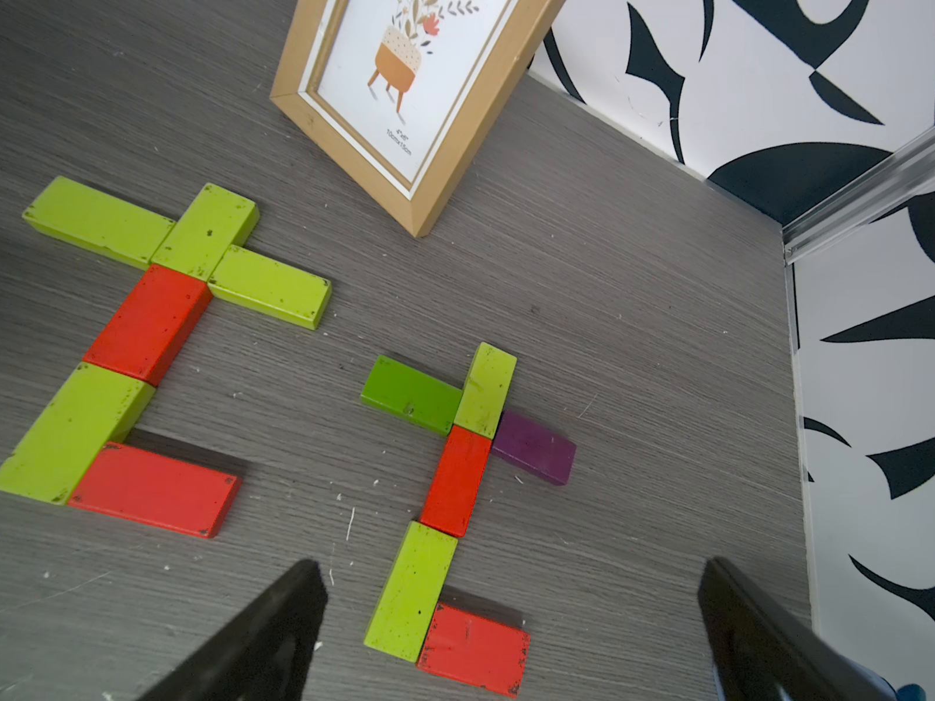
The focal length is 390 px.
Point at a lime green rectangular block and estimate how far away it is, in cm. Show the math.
Location: (409, 597)
Opposite edges: (387, 582), (437, 600)
Size in pixels = √((437 − 387)² + (600 − 582)²) = 53 px
Real size ≈ 2.9 cm
Depth = focal length × real size / size in pixels = 390 × 2.9 / 53 = 21.3 cm
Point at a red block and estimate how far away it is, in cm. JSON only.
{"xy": [137, 485], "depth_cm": 19.2}
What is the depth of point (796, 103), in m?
0.410
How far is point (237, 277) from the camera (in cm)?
23.7
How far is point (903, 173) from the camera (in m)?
0.418
